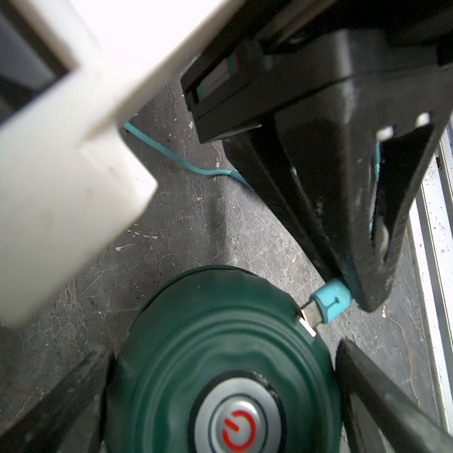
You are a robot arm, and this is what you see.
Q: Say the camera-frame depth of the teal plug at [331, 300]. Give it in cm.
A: 9.1cm
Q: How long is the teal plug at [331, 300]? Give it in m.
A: 0.021m
